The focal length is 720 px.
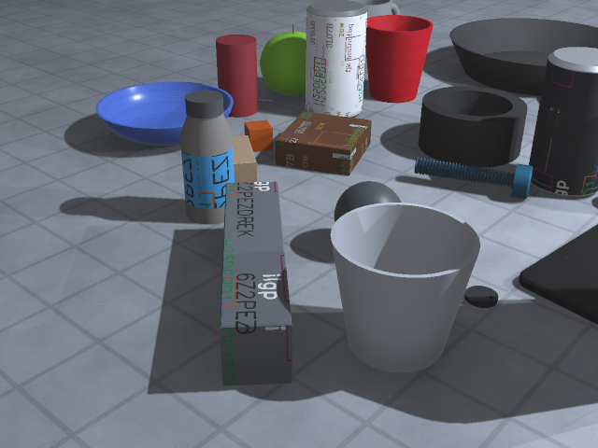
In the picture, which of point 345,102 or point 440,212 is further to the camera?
point 345,102

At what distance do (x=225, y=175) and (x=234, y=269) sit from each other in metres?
0.15

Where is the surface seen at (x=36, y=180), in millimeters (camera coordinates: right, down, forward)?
(-246, -41, 677)

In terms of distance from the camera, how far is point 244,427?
404mm

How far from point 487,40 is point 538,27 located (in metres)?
0.08

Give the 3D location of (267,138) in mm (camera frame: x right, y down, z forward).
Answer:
(-32, -87, 734)

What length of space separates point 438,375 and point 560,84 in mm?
302

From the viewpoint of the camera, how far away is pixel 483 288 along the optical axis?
1.702ft

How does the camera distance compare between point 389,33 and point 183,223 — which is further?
point 389,33

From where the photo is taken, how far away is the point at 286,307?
0.43 m

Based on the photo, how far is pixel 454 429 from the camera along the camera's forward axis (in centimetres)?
40.3

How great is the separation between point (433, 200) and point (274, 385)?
279 millimetres

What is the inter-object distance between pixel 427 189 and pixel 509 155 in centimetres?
10.7

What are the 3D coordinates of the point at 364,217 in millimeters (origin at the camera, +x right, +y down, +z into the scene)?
(43, -4, 466)

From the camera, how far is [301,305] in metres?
0.51

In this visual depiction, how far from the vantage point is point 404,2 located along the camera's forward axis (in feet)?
4.42

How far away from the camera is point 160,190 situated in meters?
0.66

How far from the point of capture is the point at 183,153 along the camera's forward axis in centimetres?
58.4

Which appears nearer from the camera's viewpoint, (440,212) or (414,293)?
(414,293)

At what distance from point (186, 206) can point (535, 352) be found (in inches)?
12.01

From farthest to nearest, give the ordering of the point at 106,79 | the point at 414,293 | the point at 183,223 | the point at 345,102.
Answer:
the point at 106,79 > the point at 345,102 > the point at 183,223 > the point at 414,293

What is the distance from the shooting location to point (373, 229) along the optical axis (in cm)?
47.2

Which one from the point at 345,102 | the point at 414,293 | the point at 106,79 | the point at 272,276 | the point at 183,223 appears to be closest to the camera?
the point at 414,293
